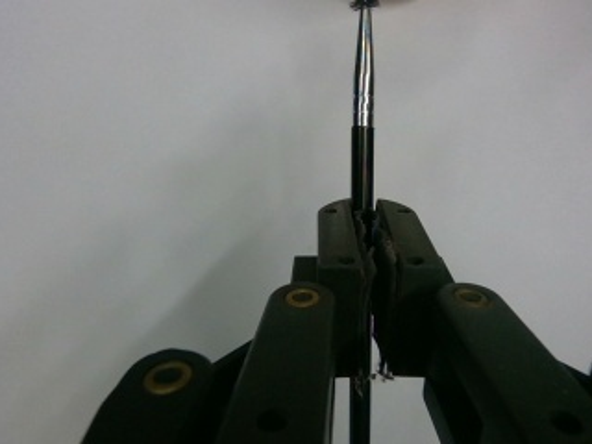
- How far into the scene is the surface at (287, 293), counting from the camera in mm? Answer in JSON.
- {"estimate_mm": 76}
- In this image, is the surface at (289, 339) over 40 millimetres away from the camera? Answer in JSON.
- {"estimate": true}
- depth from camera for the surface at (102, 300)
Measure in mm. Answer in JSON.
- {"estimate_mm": 185}
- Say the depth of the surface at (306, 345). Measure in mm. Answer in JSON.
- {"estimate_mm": 62}
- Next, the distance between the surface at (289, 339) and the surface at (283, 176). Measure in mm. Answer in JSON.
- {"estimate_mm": 139}
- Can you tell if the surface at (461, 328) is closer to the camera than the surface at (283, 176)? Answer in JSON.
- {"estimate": true}
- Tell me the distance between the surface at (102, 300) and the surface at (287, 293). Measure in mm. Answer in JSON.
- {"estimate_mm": 140}
